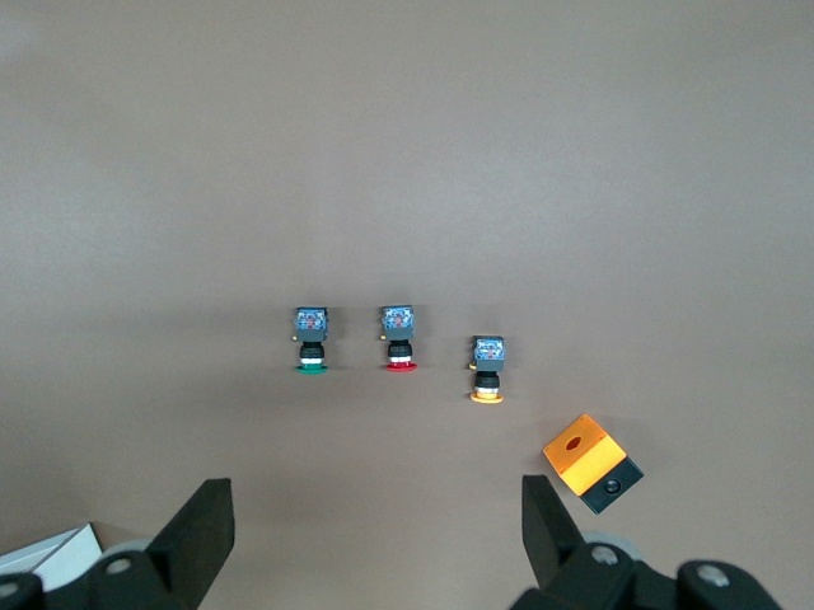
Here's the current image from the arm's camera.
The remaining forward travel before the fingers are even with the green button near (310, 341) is 0.411 m.
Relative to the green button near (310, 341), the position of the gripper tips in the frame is lower.
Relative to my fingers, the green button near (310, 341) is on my left.
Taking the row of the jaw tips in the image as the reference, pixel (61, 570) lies below it.
